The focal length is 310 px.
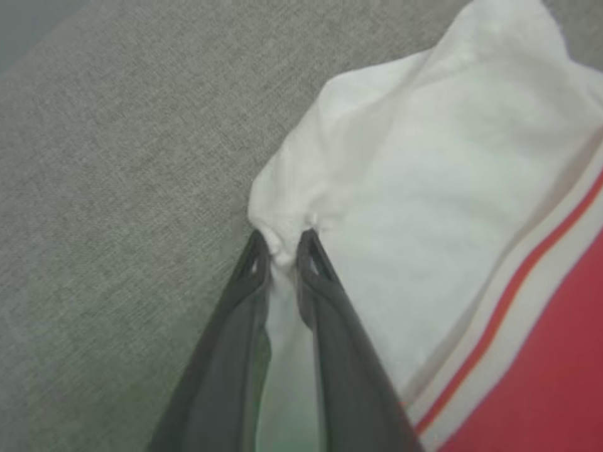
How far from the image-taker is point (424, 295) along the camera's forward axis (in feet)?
0.312

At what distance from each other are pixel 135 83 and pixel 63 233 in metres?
0.062

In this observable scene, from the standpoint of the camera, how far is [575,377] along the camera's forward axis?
3.67 inches

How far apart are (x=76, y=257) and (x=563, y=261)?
15.4 cm

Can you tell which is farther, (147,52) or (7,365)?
(147,52)

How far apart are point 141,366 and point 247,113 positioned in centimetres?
9.0

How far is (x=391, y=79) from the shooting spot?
0.360 ft

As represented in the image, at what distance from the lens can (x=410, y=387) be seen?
0.091 m

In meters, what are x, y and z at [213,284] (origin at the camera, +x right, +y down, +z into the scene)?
(-0.028, 0.018, 0.095)

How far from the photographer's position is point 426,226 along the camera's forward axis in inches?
3.87

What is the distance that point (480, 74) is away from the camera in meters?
0.109

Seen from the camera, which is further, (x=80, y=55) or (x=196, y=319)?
(x=80, y=55)

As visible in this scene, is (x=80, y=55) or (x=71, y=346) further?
(x=80, y=55)

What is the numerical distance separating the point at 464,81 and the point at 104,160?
0.428 feet

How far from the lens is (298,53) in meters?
0.110

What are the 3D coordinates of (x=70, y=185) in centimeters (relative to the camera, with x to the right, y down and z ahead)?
(-8.3, -1.5, 10.1)

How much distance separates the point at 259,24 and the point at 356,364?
0.395 ft

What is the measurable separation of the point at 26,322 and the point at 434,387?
0.130 m

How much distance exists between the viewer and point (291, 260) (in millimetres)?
93

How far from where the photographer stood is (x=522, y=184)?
0.101 m

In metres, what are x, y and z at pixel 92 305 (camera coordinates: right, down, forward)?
(-0.068, 0.026, 0.093)
